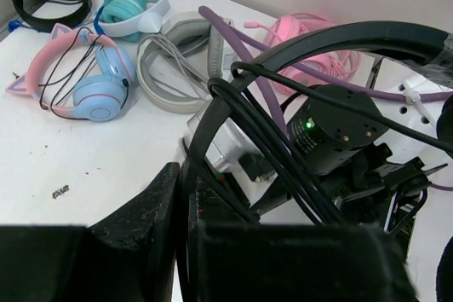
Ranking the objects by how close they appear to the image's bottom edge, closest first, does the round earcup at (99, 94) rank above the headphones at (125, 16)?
yes
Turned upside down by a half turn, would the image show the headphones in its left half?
no
